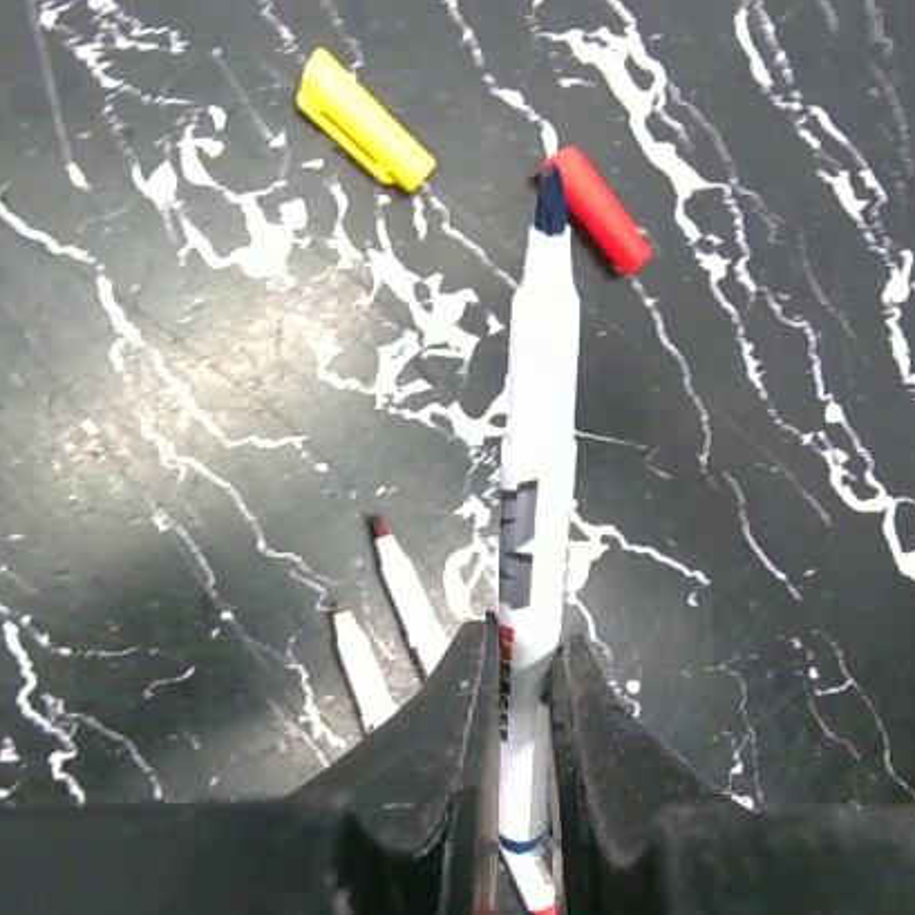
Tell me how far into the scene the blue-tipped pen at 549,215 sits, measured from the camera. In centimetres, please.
9.7
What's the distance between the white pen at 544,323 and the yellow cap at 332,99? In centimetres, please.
17.1
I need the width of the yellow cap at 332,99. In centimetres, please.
1.5
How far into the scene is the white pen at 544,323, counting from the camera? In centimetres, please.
10.2
